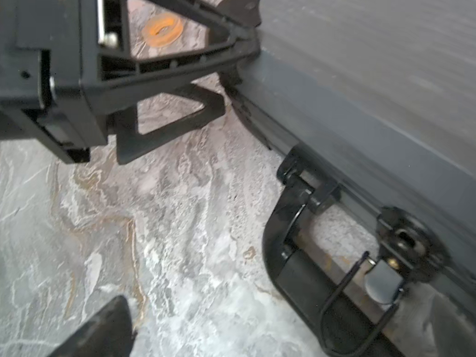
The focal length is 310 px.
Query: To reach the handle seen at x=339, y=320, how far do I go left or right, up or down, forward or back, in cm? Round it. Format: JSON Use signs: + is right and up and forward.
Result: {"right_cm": 3, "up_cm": -6, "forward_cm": 4}
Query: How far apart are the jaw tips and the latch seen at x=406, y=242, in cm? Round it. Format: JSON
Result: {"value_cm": 7}
